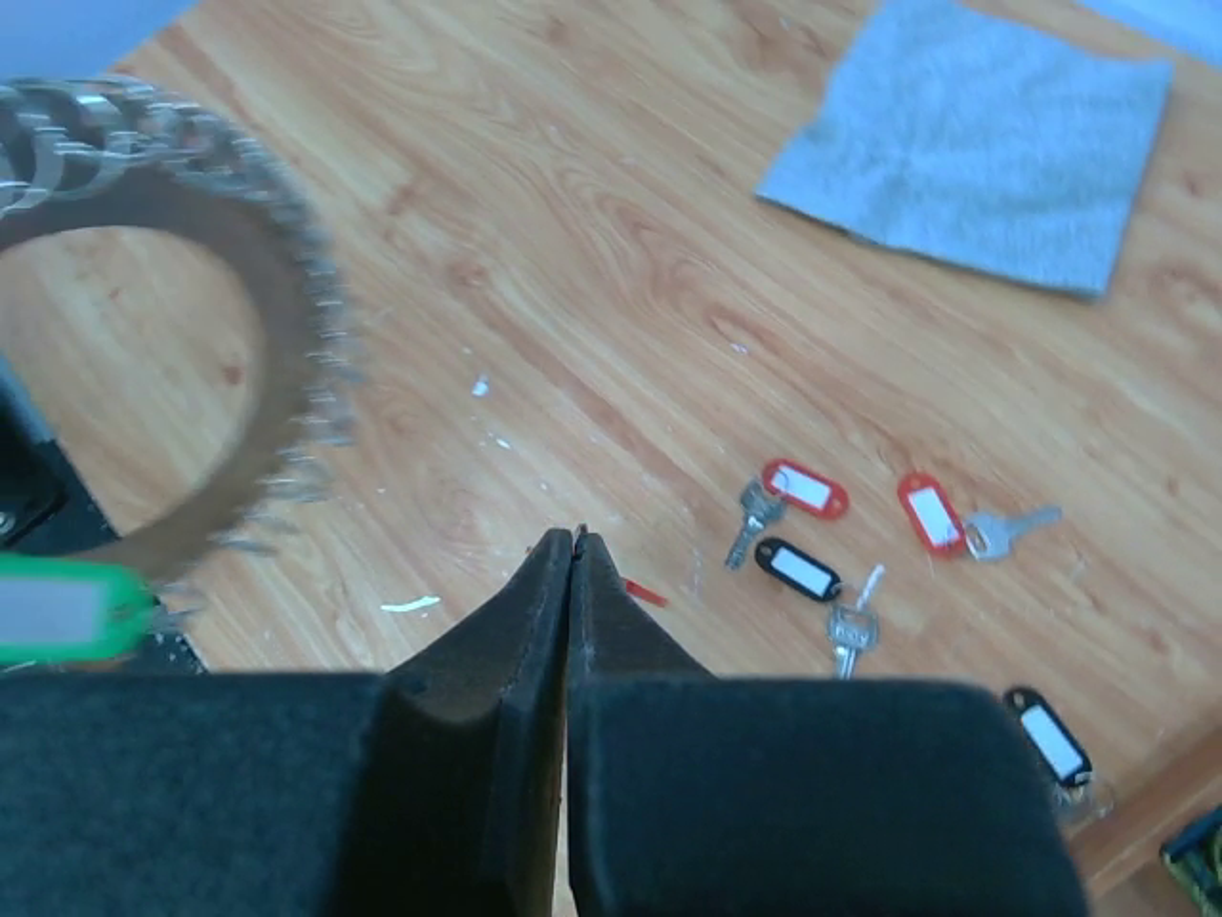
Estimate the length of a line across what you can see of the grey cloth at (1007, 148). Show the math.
Actual span ≈ 19.0 cm
Edge pixels: (827, 97), (1139, 186)
Apparent span = √((1139 - 827)² + (186 - 97)²) = 324 px
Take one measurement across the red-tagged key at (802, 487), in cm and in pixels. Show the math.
Actual span ≈ 5.0 cm
Edge pixels: (763, 468), (847, 510)
Apparent span = √((847 - 763)² + (510 - 468)²) = 94 px
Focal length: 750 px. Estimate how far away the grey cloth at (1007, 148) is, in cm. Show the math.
Depth = focal length · actual span / apparent span = 750 · 19.0 / 324 = 44.0 cm
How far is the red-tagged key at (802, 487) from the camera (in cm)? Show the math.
Depth = focal length · actual span / apparent span = 750 · 5.0 / 94 = 39.9 cm
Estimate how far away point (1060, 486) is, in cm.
39.0
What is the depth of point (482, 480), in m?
0.438
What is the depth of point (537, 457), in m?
0.439
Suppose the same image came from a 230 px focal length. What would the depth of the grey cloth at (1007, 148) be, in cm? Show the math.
Depth = focal length · actual span / apparent span = 230 · 19.0 / 324 = 13.5 cm
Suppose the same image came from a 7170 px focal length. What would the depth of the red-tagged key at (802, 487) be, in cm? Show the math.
Depth = focal length · actual span / apparent span = 7170 · 5.0 / 94 = 381.4 cm
